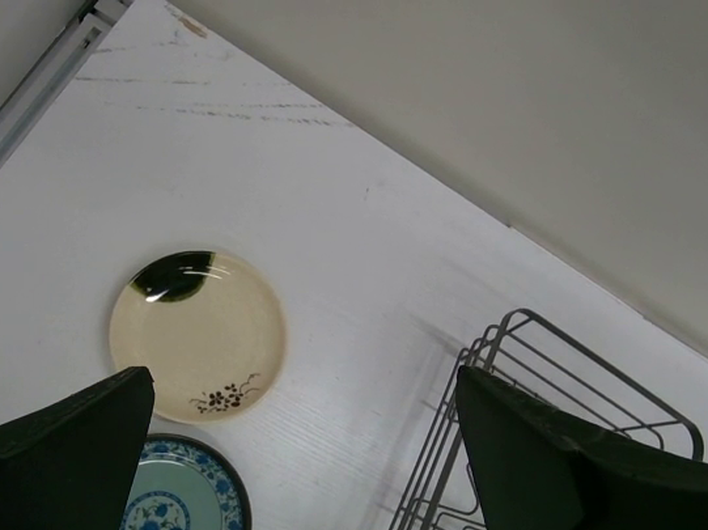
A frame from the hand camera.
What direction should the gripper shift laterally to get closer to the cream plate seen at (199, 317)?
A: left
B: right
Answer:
A
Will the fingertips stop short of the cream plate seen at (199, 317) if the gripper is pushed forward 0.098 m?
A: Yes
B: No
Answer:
A
